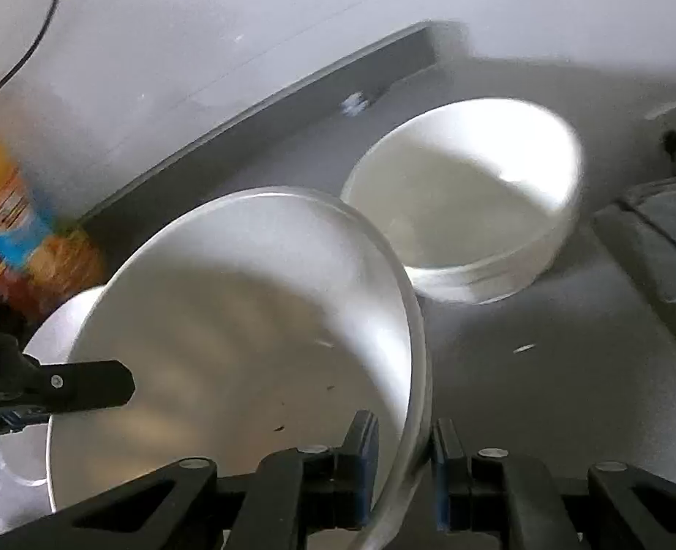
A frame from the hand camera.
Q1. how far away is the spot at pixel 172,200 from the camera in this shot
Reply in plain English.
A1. Looks like 58.3 cm.

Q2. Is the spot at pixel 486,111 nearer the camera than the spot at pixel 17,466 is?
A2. Yes.

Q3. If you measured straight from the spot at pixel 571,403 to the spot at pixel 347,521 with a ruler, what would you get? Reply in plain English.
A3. About 22.8 cm apart.

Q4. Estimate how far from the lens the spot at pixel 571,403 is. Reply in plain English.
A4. Roughly 27.7 cm.

